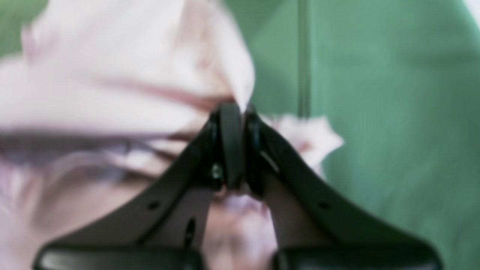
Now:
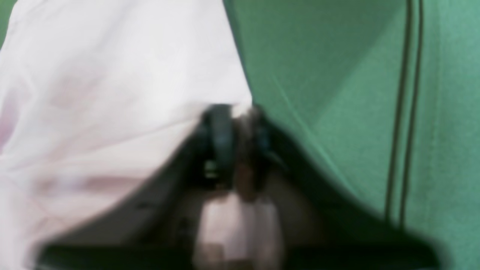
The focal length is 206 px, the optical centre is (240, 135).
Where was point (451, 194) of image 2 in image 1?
[335, 51]
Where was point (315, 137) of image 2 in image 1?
[259, 33]
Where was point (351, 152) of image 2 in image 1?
[279, 38]
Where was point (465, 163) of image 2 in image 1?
[339, 36]
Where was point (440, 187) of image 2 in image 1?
[328, 48]
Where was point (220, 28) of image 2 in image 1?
out of view
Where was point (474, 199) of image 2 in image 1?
[347, 51]
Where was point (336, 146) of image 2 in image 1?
[271, 36]
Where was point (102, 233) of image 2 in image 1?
on the gripper
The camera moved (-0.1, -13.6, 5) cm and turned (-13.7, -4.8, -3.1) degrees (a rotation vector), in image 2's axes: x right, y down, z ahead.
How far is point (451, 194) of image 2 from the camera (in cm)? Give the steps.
In image 1: (335, 51)
Lens distortion: small
Corrected for the turn = (335, 51) rotated by (13.7, 4.8, 3.1) degrees = (380, -13)
Disparity in y = -13 - 194 = -207 px
Pixels from centre = -13 - 135 = -148 px
Depth = (focal length * move down - pixels from centre * move ahead) / disparity = (206 * (-13.6) - (-148) * 5) / (-207) = (-2801.6 - (-740)) / (-207) = -2061.6 / (-207) = 10.0 cm
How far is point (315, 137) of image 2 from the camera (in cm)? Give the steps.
In image 1: (259, 33)
Lens distortion: small
Corrected for the turn = (259, 33) rotated by (13.7, 4.8, 3.1) degrees = (290, -38)
Disparity in y = -38 - 137 = -175 px
Pixels from centre = -38 - 135 = -173 px
Depth = (focal length * move down - pixels from centre * move ahead) / disparity = (206 * (-13.6) - (-173) * 5) / (-175) = (-2801.6 - (-865)) / (-175) = -1936.6 / (-175) = 11.1 cm
